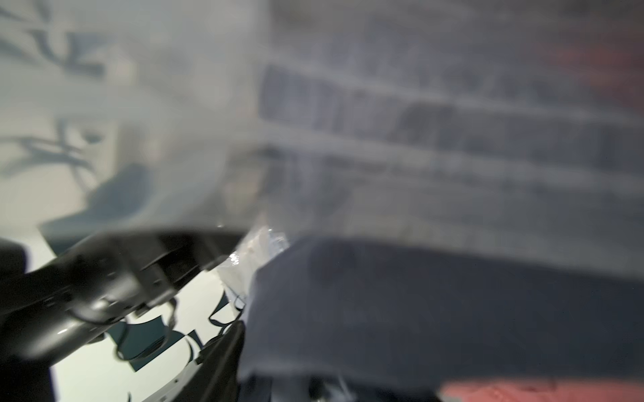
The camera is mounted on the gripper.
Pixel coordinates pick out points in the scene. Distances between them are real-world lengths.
(1) Between point <225, 352> and point <423, 347>, what's the distance?
Solution: approx. 7.0 centimetres
(2) Which of these two is further from the camera: point <224, 346>, point <181, 257>?
Solution: point <181, 257>
(3) From the camera, how far is point <243, 361>?
Solution: approx. 7.9 centimetres
(4) Camera distance of point <439, 364>?
Solution: approx. 7.8 centimetres
(5) Please report the distance between the lens and point <464, 388>.
Solution: approx. 7.8 centimetres
(6) Give the depth of point <225, 352> relative to the camera.
Solution: approx. 7.7 centimetres
(7) how far away is point <423, 347> from the camera in this shot
Solution: approx. 8.1 centimetres
